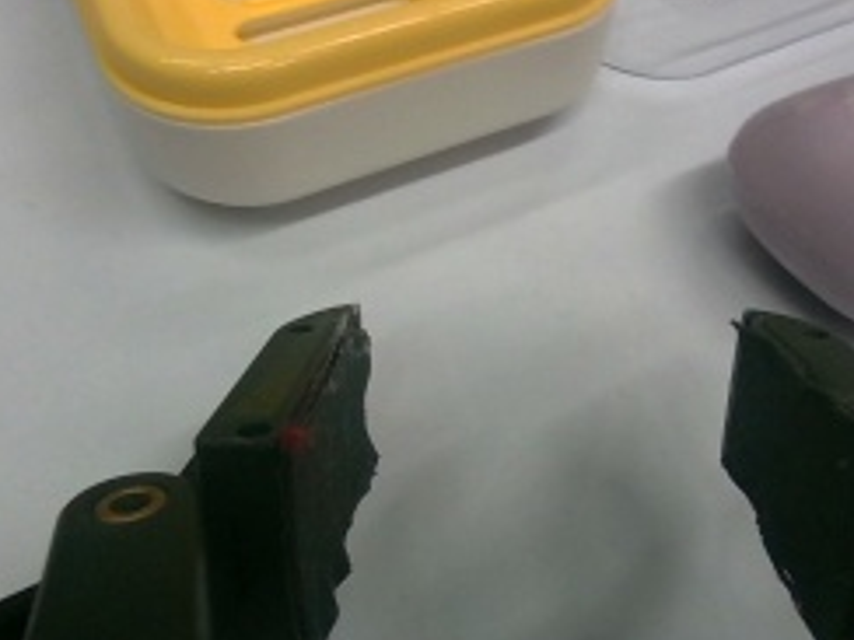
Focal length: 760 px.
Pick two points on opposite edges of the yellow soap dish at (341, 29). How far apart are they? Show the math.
True size ≈ 8.6 cm
Edges: (99, 64), (596, 64)
Apparent size = 596 − 99 = 497 px
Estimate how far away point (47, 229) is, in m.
0.141
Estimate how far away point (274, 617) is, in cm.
7.1
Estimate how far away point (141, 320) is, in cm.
13.1
